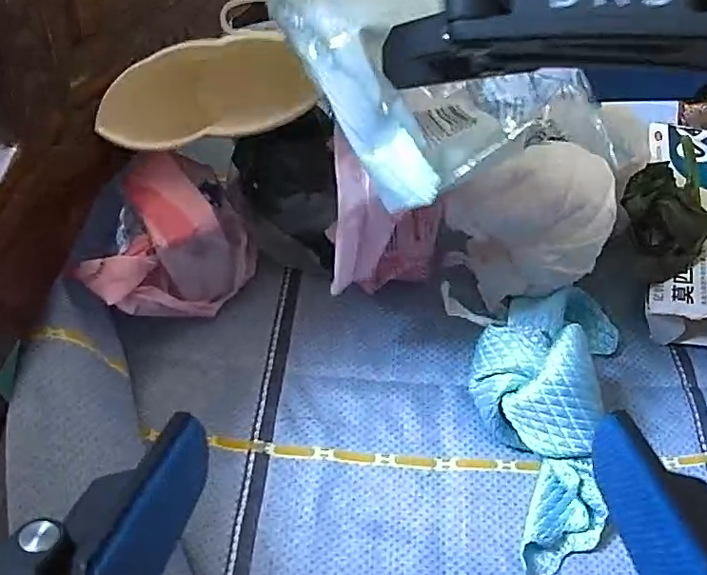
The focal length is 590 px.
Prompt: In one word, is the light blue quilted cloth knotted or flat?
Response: Knotted

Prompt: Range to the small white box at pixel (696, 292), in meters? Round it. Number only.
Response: 0.21

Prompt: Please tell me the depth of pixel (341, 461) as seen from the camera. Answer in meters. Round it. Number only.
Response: 0.19

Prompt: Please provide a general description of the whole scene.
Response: A gripper with blue fingers is positioned over a grey-blue fabric surface marked with dark and yellow lines. Several crumpled plastic bags in pink, black, whitish and clear tones are gathered towards the back, near a beige container. A light blue quilted cloth lies in front of them on the right, and a printed carton stands at the right edge.

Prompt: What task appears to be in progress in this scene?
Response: Handling or sorting bags and cloth

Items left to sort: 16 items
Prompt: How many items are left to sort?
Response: 16 items

